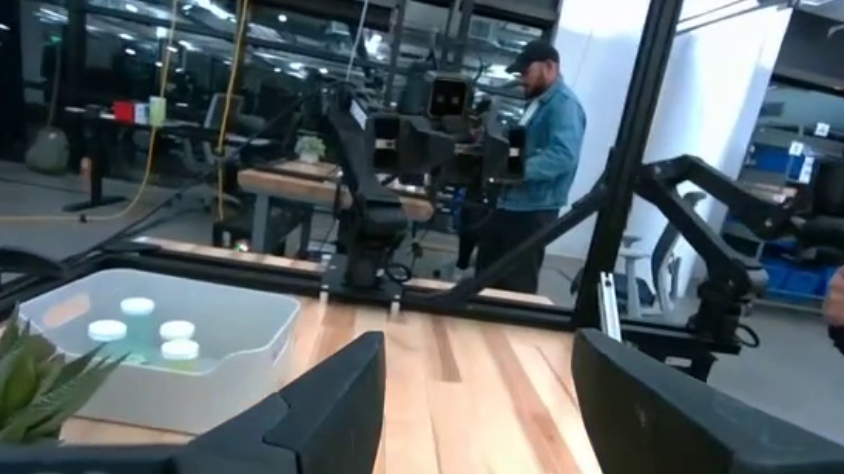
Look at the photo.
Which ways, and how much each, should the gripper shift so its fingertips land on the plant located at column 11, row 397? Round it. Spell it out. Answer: Twenty-five centimetres left, eleven centimetres down, thirteen centimetres forward
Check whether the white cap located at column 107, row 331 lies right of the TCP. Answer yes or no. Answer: No
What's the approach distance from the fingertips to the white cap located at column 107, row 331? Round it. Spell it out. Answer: Twenty-six centimetres
